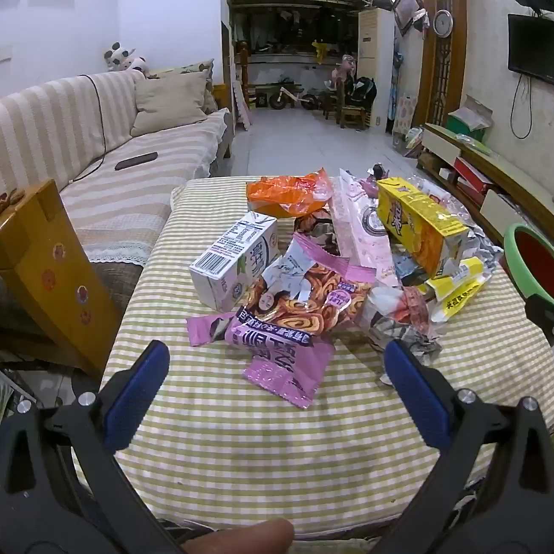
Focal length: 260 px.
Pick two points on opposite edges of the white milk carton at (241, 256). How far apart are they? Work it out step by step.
True size ~ 11.7 cm
Endpoints: (199, 299), (276, 222)
Size in the image = sqrt((276 - 199)**2 + (299 - 222)**2) = 109 px
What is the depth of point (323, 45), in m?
3.075
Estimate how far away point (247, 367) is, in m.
0.202
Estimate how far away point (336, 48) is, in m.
3.136
